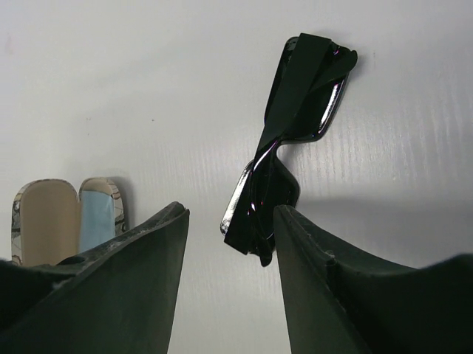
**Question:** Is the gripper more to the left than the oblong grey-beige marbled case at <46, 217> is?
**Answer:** No.

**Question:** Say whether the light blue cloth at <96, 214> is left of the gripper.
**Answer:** Yes.

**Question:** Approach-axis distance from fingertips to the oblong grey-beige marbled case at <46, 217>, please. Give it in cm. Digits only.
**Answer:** 5

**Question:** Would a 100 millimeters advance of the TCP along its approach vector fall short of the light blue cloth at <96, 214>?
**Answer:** No.

